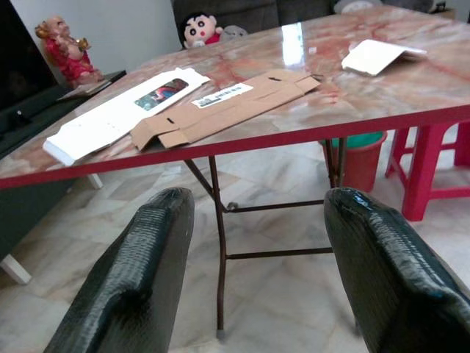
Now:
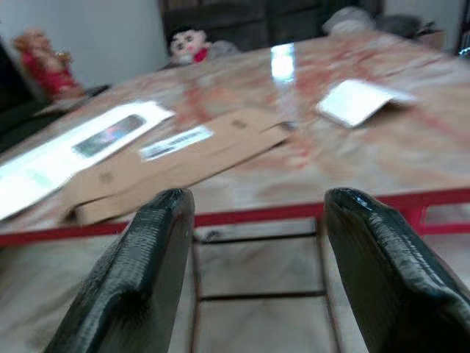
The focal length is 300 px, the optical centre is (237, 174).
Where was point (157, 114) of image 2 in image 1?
[197, 78]
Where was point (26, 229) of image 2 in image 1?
[112, 158]
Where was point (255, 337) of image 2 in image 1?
[276, 289]
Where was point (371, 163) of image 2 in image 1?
[390, 97]
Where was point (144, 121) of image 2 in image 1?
[186, 84]
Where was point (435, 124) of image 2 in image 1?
[443, 69]
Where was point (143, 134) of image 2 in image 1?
[188, 94]
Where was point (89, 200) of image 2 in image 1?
[162, 132]
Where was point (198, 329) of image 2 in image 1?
[224, 284]
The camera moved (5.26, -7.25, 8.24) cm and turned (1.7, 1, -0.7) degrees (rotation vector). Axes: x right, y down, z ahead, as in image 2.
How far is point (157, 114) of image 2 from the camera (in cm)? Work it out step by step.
Same point in image 1: (197, 78)
Lens distortion: small
With the camera's turn undone = (197, 78) rotated by (-1.7, -1, 0.7) degrees = (193, 87)
Parallax in x = 193 - 157 = 36 px
Pixels from centre = 193 - 237 = -44 px
Depth = (focal length × move right - pixels from centre × move ahead) / parallax = (300 × 5.26 - (-44) × 8.24) / 36 = (1578 - (-362.56)) / 36 = 1940.56 / 36 = 53.9 cm
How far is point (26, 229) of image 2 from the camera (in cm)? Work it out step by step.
Same point in image 1: (112, 158)
Lens distortion: small
With the camera's turn undone = (112, 158) rotated by (-1.7, -1, 0.7) degrees = (106, 165)
Parallax in x = 106 - 26 = 80 px
Pixels from centre = 106 - 237 = -131 px
Depth = (focal length × move right - pixels from centre × move ahead) / parallax = (300 × 5.26 - (-131) × 8.24) / 80 = (1578 - (-1079.44)) / 80 = 2657.44 / 80 = 33.2 cm
